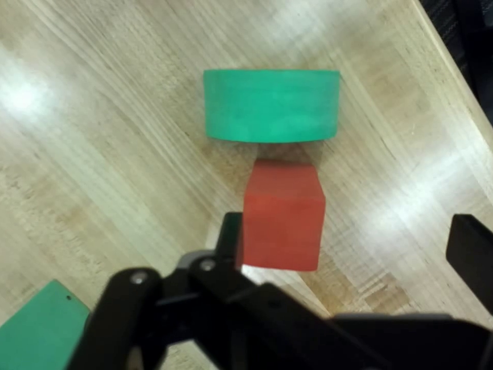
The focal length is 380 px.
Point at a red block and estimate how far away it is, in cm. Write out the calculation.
Location: (284, 197)
Opposite edges: (243, 211), (323, 219)
Apparent span = √((323 - 243)² + (219 - 211)²) = 80 px
Physical span ≈ 3.6 cm
Distance from the camera = focal length × physical span / apparent span = 380 × 3.6 / 80 = 17.1 cm
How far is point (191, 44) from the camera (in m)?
0.225
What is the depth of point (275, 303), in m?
0.089
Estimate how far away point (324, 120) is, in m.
0.208
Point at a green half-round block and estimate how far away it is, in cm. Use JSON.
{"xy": [270, 106], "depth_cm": 19.5}
